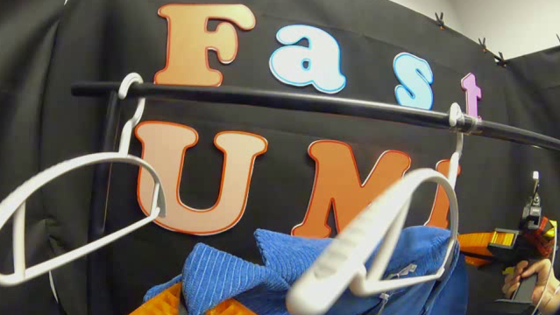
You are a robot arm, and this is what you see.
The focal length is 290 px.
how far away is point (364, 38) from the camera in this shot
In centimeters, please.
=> 79.6
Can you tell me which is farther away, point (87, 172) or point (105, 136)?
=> point (87, 172)
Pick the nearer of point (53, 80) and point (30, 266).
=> point (30, 266)
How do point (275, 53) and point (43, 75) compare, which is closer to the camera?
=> point (43, 75)
